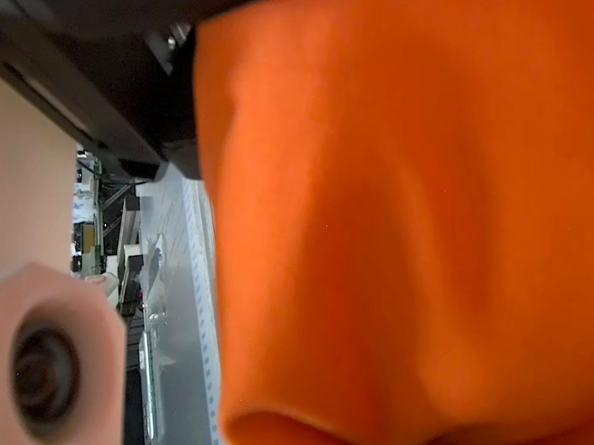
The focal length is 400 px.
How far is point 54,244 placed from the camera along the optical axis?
0.304ft

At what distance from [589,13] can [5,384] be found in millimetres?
95

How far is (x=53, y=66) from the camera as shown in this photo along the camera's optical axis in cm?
8.3

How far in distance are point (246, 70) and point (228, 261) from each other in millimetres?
32

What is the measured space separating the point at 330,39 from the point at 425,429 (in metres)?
0.062

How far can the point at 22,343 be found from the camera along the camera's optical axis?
0.073 meters

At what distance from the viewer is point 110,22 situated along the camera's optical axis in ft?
0.235

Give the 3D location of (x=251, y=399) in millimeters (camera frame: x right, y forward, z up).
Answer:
(-6, 70, -27)

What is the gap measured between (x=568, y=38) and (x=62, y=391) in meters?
0.096

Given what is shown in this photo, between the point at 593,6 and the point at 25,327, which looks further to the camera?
the point at 25,327

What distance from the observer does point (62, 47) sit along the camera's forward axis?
0.260 ft

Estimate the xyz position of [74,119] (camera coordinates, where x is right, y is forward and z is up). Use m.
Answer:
(-0.049, 0.099, 0.022)

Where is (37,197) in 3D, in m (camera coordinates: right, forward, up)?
(-0.050, 0.089, 0.005)

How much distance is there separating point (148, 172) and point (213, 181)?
4.7cm

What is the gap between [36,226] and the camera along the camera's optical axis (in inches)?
3.43

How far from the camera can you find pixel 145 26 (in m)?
0.073

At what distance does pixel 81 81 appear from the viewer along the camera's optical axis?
87 millimetres

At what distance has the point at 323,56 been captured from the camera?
0.062 m

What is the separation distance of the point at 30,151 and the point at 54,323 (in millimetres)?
34
